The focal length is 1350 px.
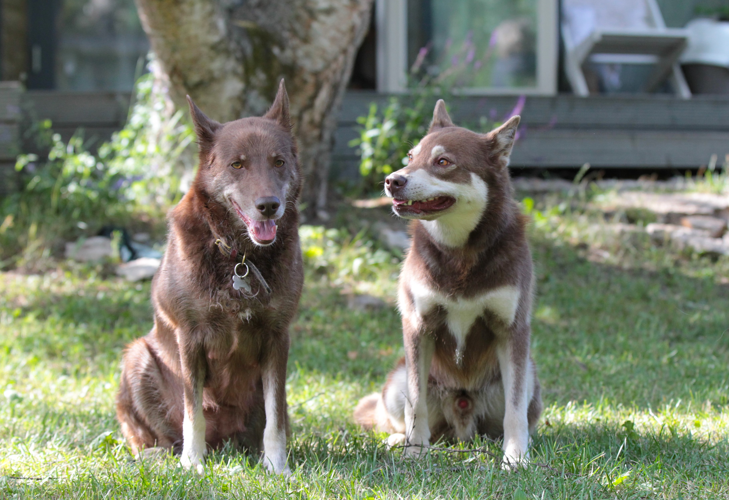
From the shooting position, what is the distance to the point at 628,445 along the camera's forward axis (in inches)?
267

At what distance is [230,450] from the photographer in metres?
6.95

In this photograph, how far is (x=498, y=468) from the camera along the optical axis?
6.05 metres

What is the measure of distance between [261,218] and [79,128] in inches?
430

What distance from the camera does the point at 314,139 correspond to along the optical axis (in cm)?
1438

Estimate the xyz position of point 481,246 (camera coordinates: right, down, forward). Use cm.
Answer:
(59, -2, 680)

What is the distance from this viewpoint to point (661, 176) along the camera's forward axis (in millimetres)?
20109

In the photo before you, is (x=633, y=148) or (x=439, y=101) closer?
(x=439, y=101)

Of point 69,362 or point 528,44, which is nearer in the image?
point 69,362

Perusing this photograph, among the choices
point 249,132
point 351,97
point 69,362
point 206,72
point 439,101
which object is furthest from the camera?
point 351,97

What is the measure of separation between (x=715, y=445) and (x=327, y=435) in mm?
2187

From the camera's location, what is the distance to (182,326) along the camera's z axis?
647 centimetres

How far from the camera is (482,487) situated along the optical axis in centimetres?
561

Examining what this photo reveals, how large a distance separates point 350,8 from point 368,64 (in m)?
7.31

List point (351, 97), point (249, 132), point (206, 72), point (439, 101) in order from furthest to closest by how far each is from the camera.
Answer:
point (351, 97) > point (206, 72) > point (439, 101) > point (249, 132)

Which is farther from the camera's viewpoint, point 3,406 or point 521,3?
point 521,3

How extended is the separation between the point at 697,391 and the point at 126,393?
3.99 meters

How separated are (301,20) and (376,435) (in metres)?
7.03

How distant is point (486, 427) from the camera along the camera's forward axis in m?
7.54

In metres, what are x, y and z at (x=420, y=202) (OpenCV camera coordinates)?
(0.28, -0.24, 6.74)

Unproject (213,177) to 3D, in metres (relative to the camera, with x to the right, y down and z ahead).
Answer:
(-0.72, -0.35, 6.46)

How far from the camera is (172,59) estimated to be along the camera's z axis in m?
13.1

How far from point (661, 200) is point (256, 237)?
36.6 feet
